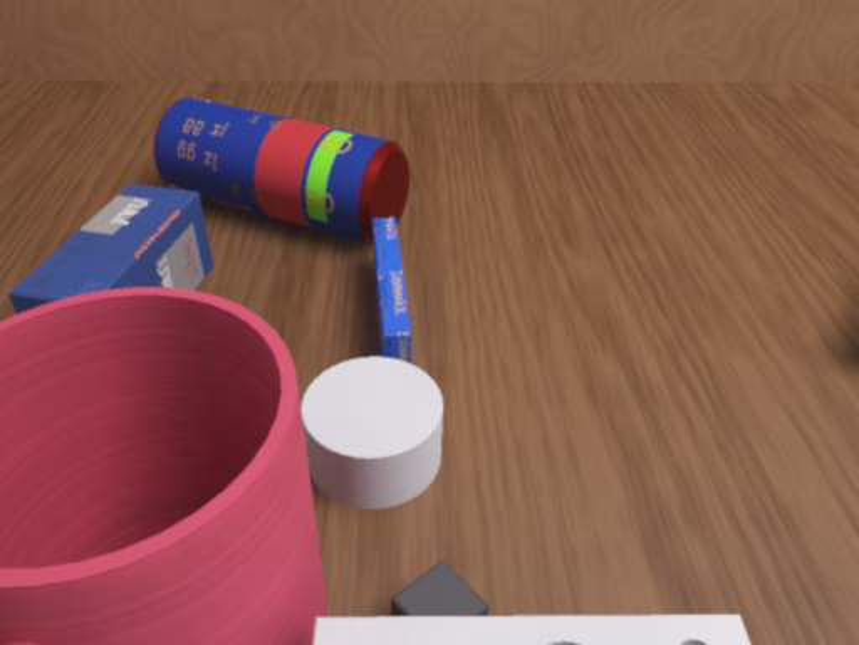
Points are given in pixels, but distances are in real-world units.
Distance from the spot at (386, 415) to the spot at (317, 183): 152 millimeters
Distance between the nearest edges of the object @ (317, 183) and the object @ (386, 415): 105 millimeters
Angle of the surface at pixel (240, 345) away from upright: 0°
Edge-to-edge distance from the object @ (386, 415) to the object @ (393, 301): 11 millimeters
